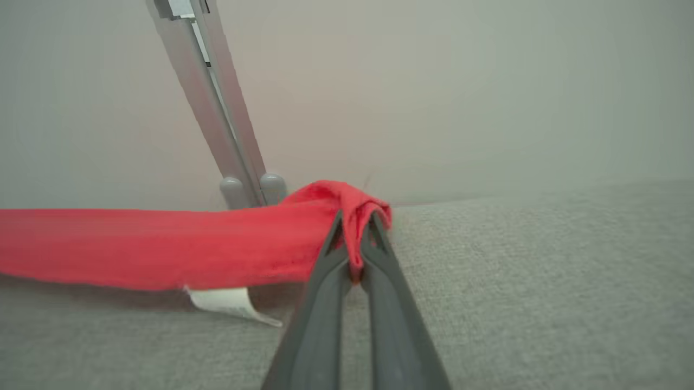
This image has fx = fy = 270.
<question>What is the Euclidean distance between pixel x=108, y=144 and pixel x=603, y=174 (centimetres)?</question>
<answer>~81.8 cm</answer>
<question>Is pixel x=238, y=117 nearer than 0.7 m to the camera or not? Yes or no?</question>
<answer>yes</answer>
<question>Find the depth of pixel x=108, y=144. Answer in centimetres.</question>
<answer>~40.1 cm</answer>
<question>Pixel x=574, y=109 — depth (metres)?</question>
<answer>~0.381 m</answer>
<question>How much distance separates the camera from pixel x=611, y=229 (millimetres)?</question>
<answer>~155 mm</answer>
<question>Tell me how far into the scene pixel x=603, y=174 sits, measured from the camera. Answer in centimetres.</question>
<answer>~45.2 cm</answer>
